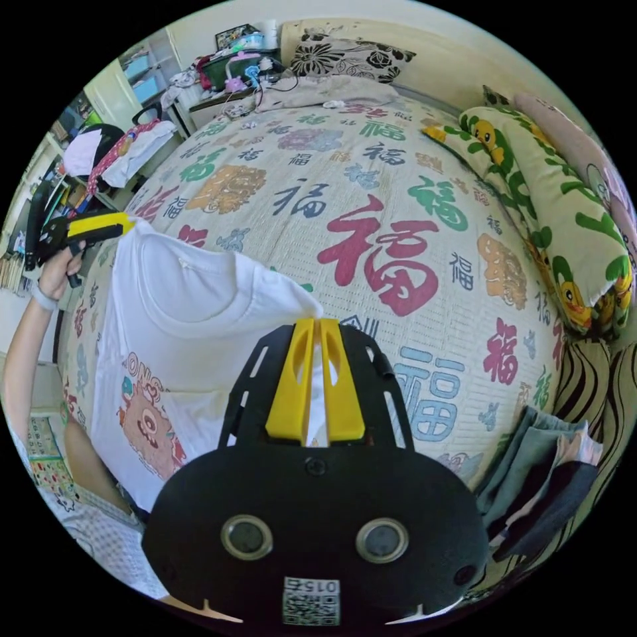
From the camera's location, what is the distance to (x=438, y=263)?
1.059 feet

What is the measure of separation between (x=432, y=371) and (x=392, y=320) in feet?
0.387

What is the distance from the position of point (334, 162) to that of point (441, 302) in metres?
0.446

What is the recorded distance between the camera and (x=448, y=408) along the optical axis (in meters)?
0.273

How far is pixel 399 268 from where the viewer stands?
0.321 m

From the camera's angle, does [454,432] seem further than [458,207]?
No

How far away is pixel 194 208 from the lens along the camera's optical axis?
37.8cm

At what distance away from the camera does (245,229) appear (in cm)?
35.3

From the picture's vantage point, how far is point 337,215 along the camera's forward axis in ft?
1.140

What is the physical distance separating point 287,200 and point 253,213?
8.3 centimetres

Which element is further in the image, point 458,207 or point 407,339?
point 458,207

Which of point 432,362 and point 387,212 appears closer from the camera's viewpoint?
point 432,362

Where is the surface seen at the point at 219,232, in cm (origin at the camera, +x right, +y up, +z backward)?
(-22.0, 20.7, -35.7)

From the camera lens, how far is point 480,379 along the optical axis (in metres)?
0.280

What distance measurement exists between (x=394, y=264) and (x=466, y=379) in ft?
0.869

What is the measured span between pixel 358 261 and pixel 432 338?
7.58 inches

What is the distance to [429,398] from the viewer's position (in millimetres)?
278

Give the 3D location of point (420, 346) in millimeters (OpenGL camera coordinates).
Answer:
(180, -38, -294)

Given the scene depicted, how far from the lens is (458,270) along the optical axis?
32.0cm

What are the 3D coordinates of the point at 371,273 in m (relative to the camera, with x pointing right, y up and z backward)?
(0.098, 0.091, -0.319)

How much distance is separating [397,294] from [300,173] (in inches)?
15.20
